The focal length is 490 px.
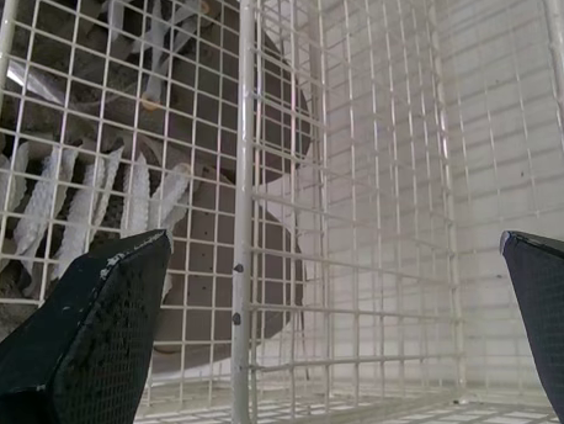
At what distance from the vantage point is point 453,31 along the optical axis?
0.814 feet

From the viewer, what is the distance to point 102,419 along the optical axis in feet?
0.22

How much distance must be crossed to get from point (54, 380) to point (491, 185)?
0.672 feet

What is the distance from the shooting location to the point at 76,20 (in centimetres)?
16.5

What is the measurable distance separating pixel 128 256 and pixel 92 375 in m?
0.02

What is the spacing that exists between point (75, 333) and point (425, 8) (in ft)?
0.85

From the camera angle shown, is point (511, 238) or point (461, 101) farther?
point (461, 101)

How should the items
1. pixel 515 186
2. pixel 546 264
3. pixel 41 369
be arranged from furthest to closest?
pixel 515 186
pixel 546 264
pixel 41 369

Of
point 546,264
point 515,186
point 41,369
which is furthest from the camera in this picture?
point 515,186

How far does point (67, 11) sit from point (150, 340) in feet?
0.41

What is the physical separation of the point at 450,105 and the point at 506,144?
0.125 feet

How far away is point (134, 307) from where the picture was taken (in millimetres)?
79

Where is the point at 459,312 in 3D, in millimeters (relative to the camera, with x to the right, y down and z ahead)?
(80, 45, 217)

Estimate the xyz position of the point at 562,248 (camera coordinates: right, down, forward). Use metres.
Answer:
(0.048, 0.006, 0.082)

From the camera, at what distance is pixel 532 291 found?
0.290 ft

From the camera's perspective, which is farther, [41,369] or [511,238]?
[511,238]

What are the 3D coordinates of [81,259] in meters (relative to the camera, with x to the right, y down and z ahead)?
(-0.031, 0.007, 0.076)

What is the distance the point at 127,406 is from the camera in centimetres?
7.6

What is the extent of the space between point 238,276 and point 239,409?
2.6cm

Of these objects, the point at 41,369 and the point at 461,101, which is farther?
the point at 461,101

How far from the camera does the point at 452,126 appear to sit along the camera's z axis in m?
0.24

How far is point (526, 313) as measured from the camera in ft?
0.30

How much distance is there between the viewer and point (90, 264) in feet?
0.24
